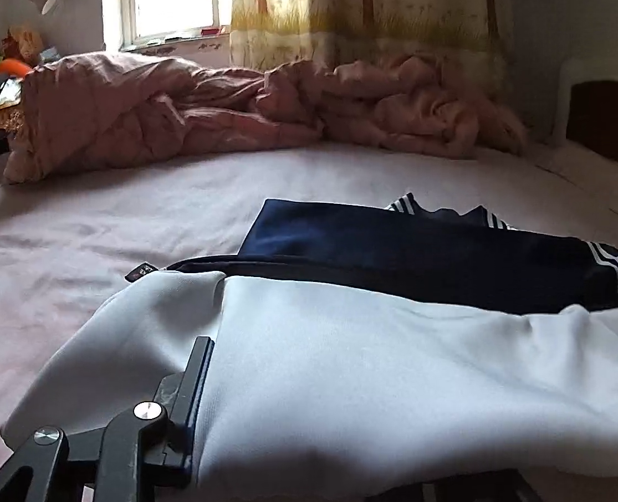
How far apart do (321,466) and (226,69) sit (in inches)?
36.81

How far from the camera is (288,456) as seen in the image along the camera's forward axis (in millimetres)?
73

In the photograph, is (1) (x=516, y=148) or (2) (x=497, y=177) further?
(1) (x=516, y=148)

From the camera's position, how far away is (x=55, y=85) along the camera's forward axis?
46.7 centimetres

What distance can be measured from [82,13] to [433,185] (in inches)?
65.73

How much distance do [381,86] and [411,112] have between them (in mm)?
109

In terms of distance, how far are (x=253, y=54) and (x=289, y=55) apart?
15.1 centimetres

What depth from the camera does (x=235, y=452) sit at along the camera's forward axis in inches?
2.85

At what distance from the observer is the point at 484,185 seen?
0.619m

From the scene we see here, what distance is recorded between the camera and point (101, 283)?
27.9cm

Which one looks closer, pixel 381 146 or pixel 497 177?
pixel 497 177

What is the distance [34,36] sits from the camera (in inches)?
38.83

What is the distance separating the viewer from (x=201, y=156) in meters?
0.682

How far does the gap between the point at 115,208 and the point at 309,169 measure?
1.150 ft

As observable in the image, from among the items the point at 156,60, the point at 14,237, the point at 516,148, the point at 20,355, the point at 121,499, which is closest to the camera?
the point at 121,499

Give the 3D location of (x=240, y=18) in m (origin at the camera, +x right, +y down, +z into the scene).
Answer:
(-0.219, -0.882, 1.048)

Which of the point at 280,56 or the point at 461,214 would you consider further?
the point at 280,56

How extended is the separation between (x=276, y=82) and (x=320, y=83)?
4.28 inches

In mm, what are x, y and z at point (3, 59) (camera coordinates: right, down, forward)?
(-1315, -901, 868)

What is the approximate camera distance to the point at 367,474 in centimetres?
6.7

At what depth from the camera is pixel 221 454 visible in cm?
7.1

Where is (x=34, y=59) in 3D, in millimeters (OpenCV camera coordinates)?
(-1221, -925, 1000)

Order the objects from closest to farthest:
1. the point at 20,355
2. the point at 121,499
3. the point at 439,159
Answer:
the point at 121,499 < the point at 20,355 < the point at 439,159
